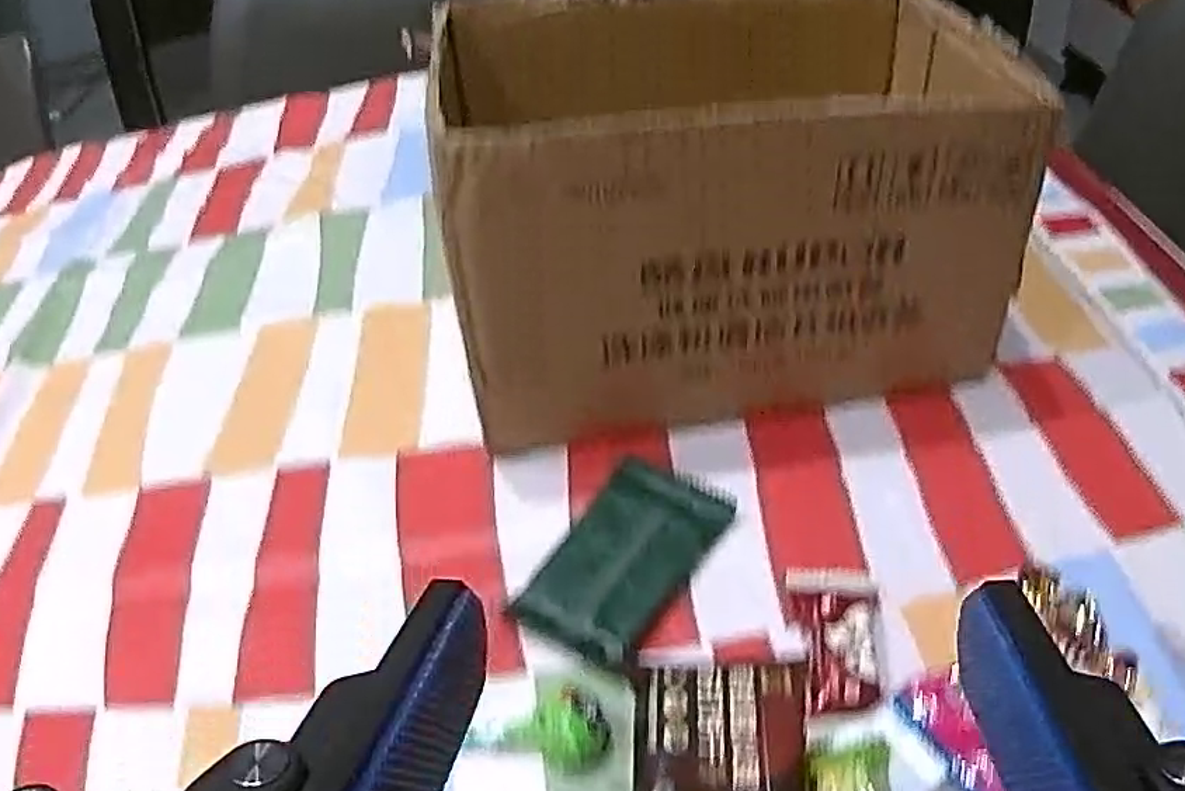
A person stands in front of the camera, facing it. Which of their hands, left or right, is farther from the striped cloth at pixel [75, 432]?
left
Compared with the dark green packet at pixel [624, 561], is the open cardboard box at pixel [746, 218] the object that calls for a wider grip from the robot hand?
yes
